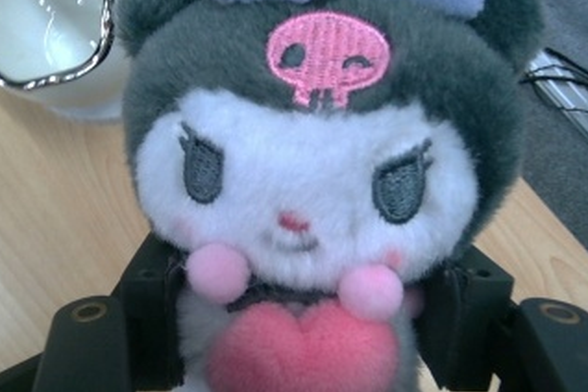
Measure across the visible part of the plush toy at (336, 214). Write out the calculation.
True size ≈ 6.2 cm
Edge pixels: (148, 214), (489, 214)
Apparent size = 489 − 148 = 341 px
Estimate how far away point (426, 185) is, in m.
0.07
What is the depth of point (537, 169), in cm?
108.4
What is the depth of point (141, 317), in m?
0.07
